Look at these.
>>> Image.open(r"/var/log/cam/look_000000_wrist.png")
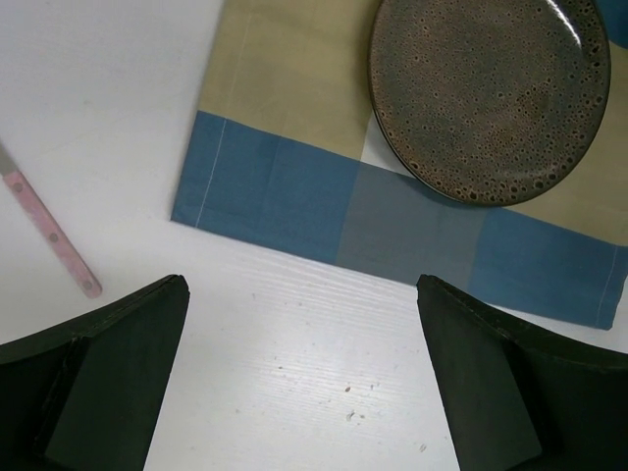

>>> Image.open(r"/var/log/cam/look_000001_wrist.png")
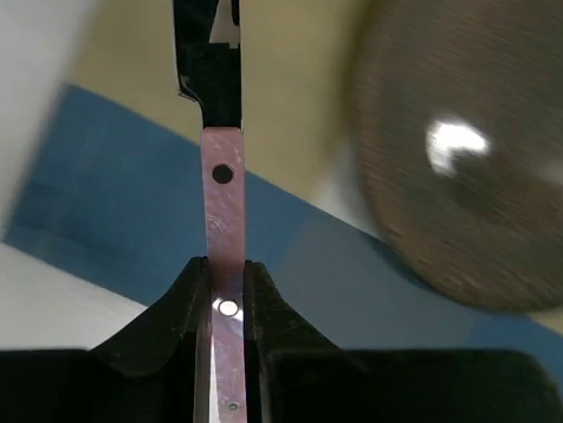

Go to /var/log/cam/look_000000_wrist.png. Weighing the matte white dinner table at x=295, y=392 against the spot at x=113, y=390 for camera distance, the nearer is the spot at x=113, y=390.
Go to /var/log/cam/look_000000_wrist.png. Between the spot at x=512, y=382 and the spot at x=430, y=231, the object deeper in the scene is the spot at x=430, y=231.
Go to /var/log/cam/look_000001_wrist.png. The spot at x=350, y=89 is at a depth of 0.254 m.
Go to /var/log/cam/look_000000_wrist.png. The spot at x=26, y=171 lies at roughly 0.301 m from the camera.
